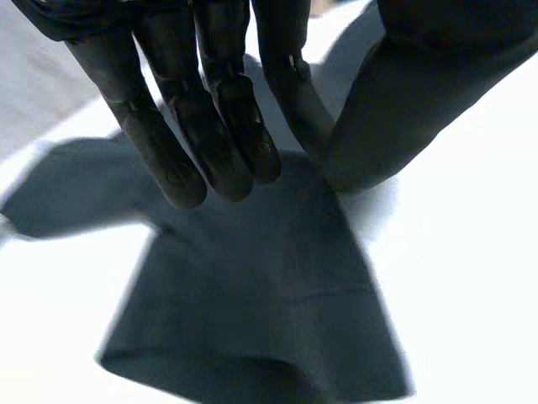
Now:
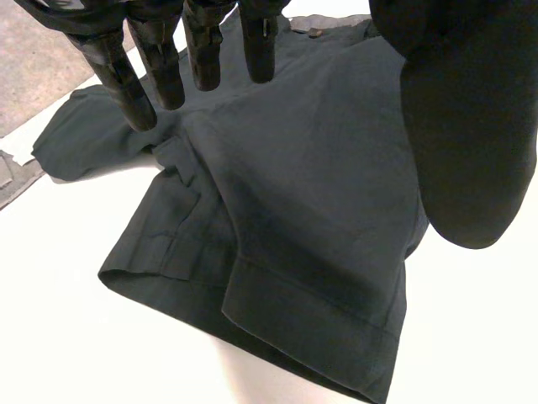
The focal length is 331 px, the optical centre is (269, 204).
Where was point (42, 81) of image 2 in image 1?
[2, 131]
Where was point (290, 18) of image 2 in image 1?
hidden
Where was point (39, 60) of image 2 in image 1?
[0, 110]
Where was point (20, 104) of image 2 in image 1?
out of view
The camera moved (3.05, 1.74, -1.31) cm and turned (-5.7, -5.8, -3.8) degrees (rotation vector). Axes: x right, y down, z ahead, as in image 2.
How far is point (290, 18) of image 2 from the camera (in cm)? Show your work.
Same point in image 1: hidden, so can't triangulate
Depth ≈ 50.5 cm
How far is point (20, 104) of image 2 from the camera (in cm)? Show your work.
Same point in image 1: out of view, so can't triangulate
Depth ≈ 63.5 cm
